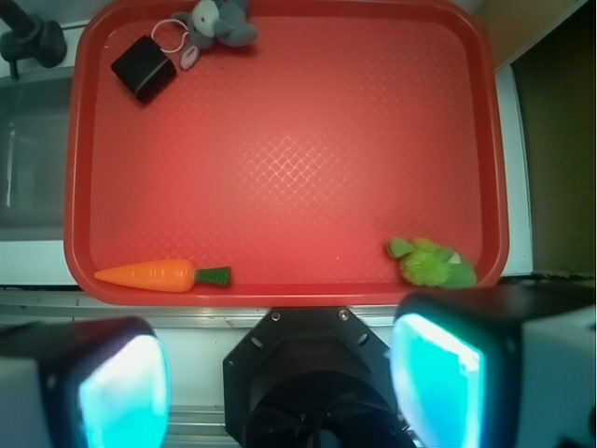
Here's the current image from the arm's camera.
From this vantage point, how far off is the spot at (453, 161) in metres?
0.295 m.

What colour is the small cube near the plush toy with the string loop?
The small cube is black.

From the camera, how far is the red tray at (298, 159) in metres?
0.291 m.

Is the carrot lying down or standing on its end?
The carrot is lying down on its side.

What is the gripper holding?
Nothing

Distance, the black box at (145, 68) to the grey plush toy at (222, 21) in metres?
0.082 m.

